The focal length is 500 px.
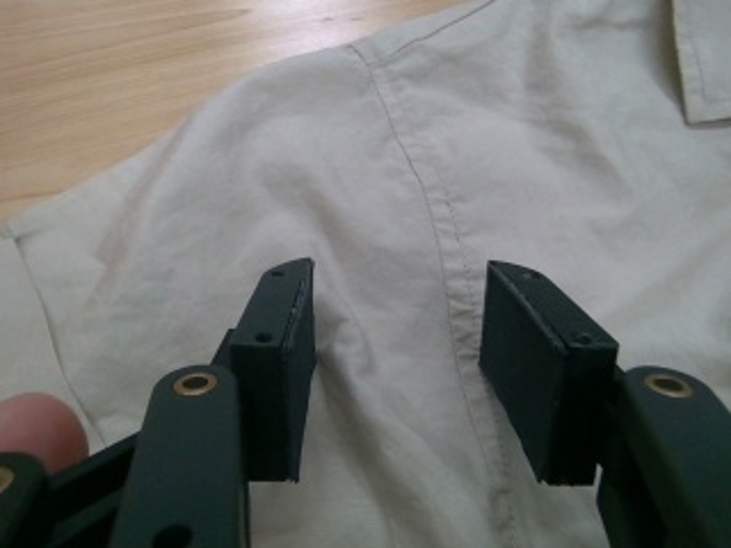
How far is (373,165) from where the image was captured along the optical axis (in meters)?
0.14

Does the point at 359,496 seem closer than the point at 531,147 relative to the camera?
Yes

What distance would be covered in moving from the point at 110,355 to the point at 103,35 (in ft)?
0.39

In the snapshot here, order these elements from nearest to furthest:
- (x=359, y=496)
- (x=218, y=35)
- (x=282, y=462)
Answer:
(x=282, y=462), (x=359, y=496), (x=218, y=35)

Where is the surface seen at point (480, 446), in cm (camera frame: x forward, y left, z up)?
(9.9, -2.3, -3.4)

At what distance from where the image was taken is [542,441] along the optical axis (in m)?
0.07

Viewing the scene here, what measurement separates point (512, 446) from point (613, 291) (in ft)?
0.18

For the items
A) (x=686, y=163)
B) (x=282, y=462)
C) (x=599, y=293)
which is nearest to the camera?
(x=282, y=462)

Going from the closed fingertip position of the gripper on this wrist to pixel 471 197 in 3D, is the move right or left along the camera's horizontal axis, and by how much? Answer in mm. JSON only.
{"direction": "right", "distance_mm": 21}

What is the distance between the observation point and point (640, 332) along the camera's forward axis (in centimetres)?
11.6

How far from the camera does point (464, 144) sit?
0.14 m

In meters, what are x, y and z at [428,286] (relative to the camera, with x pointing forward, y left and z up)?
(0.120, -0.015, -0.003)

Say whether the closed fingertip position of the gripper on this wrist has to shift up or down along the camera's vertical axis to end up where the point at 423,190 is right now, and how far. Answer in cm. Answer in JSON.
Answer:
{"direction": "up", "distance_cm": 3.0}

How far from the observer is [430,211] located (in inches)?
5.19

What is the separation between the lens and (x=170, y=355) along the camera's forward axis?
4.26 inches

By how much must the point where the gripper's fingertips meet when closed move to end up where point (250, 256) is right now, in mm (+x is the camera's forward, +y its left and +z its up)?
(9, 36, 12)

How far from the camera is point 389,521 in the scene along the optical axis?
0.09m

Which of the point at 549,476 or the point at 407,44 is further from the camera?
the point at 407,44

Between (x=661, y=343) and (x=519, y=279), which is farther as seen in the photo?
(x=661, y=343)

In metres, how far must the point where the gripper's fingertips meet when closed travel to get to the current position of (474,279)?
0.02

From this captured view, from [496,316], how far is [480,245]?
0.04m

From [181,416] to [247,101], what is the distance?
0.378ft

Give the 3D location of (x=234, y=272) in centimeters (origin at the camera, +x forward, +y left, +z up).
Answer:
(12.0, 3.2, 0.0)

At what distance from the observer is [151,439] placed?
0.187 feet

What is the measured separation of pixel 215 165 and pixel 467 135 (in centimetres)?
7.3

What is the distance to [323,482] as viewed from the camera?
0.318 feet
